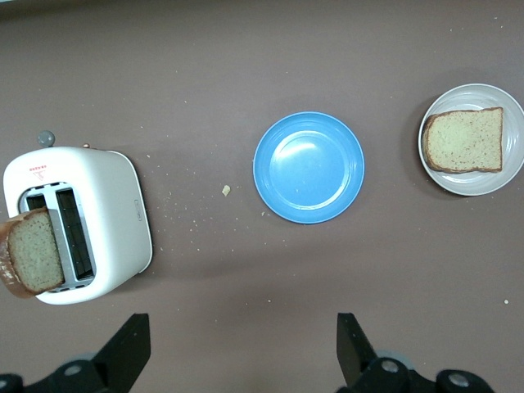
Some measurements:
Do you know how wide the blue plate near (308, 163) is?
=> approximately 199 mm
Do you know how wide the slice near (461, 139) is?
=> approximately 142 mm
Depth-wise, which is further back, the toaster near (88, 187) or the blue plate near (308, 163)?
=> the blue plate
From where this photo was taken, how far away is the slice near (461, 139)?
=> approximately 564 mm
